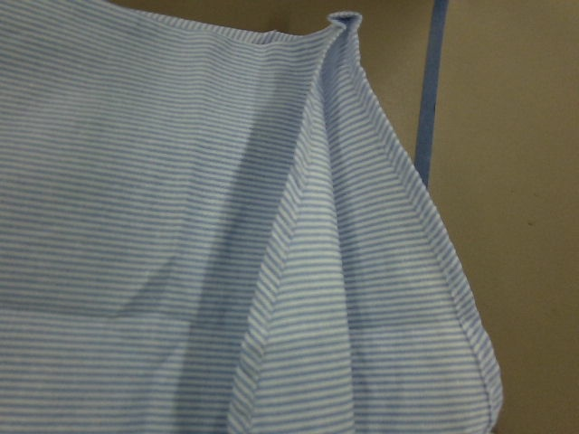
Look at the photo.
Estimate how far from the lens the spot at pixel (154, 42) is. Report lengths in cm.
about 19.7cm
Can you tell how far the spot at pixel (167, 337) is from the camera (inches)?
about 6.2in
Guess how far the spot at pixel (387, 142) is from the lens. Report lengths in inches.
about 6.8in
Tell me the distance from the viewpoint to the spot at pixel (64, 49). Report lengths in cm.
about 18.1cm
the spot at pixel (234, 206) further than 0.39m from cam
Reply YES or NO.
NO
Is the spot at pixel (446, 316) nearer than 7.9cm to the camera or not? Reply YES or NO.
NO
